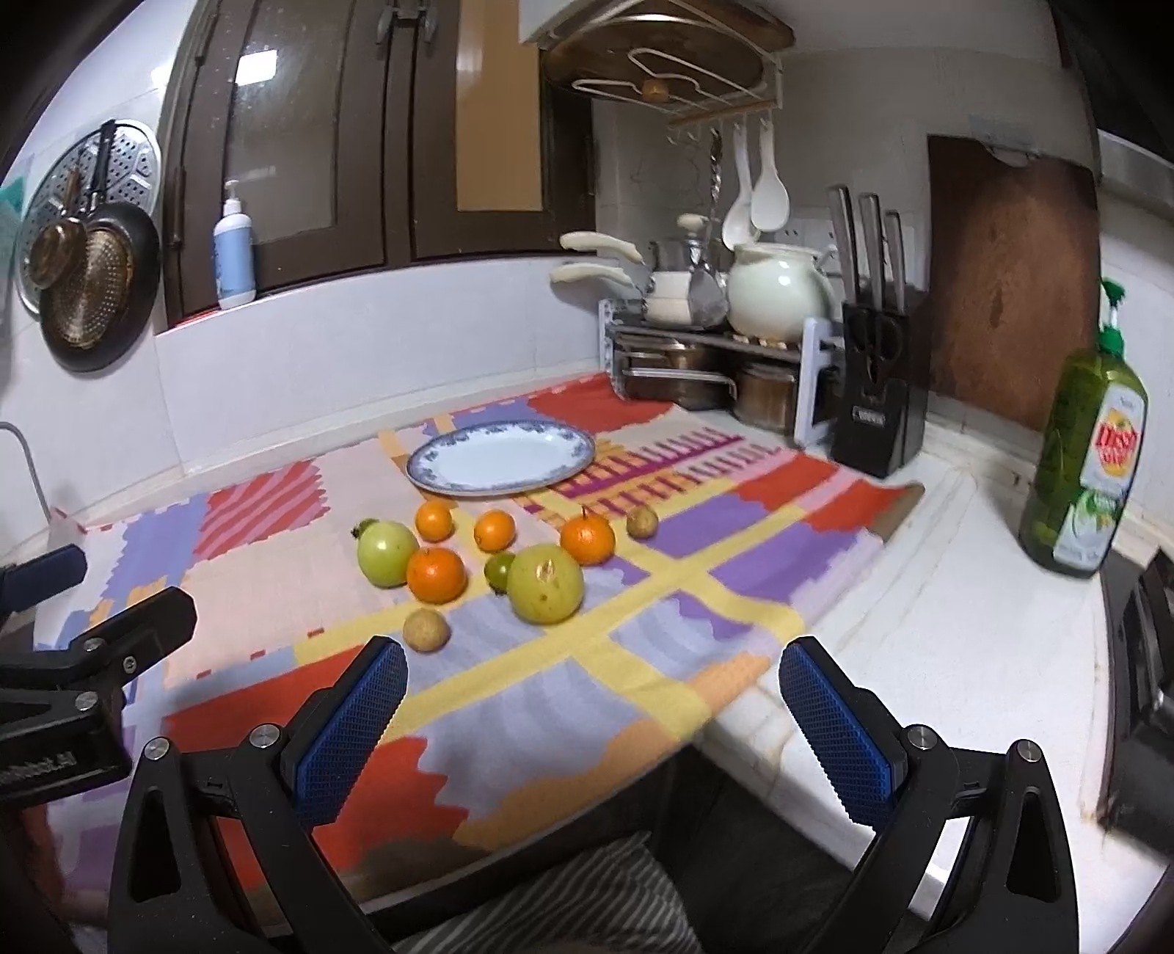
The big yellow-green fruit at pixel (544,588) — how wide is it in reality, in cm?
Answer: 4.7 cm or so.
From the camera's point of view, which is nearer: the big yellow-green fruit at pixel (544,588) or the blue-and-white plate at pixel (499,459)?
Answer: the big yellow-green fruit
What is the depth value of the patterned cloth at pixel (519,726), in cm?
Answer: The depth is 20.2 cm.
